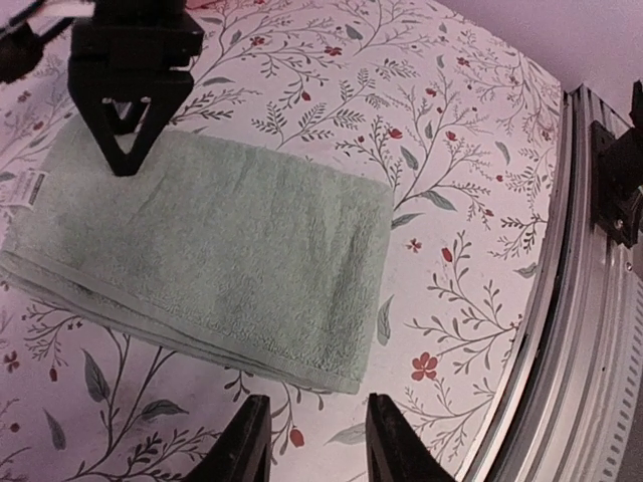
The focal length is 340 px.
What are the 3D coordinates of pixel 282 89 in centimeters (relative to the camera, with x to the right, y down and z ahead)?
(-3.0, -12.3, 26.8)

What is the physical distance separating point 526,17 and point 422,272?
471mm

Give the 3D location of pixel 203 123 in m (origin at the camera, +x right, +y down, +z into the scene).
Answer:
(-0.087, -0.086, 0.241)

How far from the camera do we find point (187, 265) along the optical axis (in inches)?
7.18

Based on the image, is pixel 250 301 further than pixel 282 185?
No

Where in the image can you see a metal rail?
[563,302]

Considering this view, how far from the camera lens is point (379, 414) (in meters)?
0.082

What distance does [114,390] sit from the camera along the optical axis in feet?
0.510

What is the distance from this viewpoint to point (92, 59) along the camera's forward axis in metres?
0.125

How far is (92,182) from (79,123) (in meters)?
0.065

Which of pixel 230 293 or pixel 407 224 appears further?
pixel 407 224

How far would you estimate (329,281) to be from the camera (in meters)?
0.196

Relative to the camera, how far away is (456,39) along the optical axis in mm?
368

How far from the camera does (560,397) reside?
19.3 cm

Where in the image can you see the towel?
(210, 251)

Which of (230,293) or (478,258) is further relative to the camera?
(478,258)

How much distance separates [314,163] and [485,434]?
215mm

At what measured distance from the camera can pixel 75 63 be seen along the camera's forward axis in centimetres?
11.9

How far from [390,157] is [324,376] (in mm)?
167
